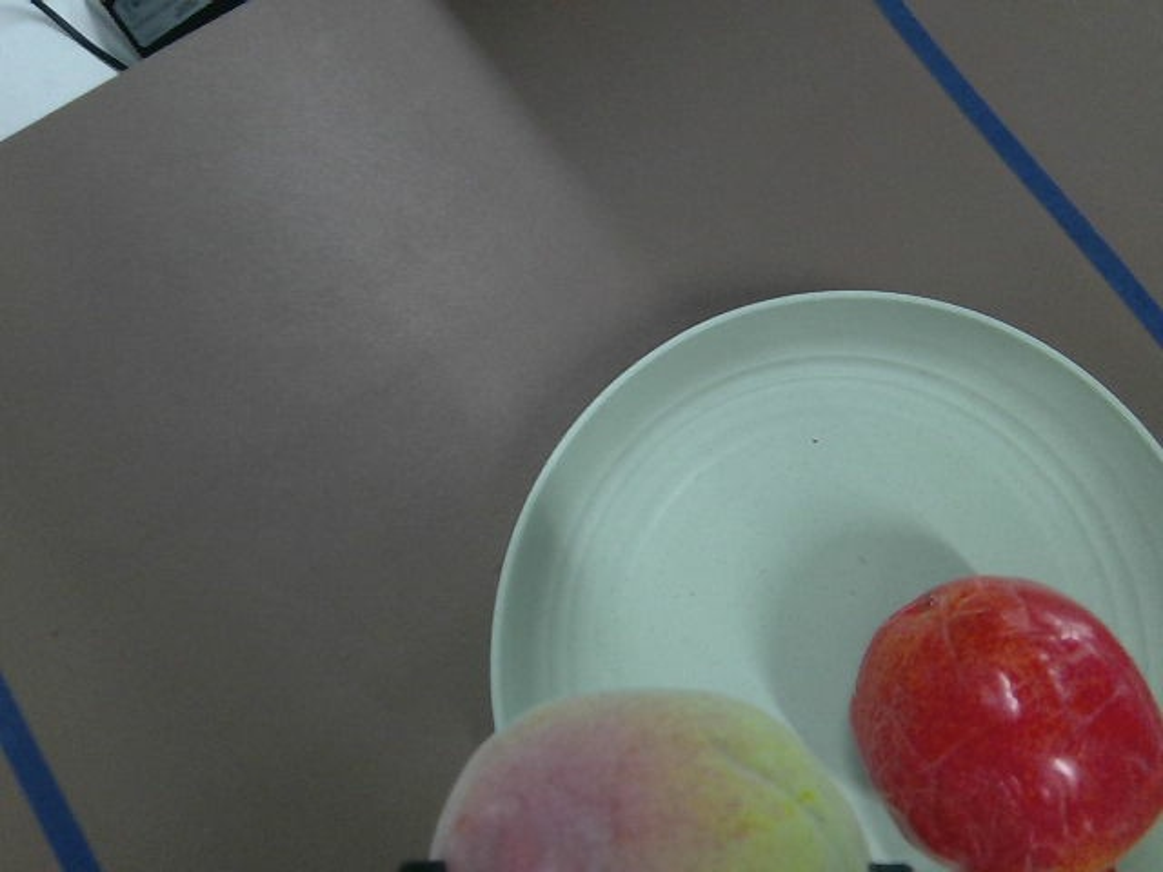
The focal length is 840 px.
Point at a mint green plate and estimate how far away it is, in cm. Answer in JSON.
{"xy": [818, 458], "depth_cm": 29.4}
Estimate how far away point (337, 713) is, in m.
0.283
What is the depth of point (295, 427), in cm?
30.4
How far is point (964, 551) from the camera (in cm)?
28.8
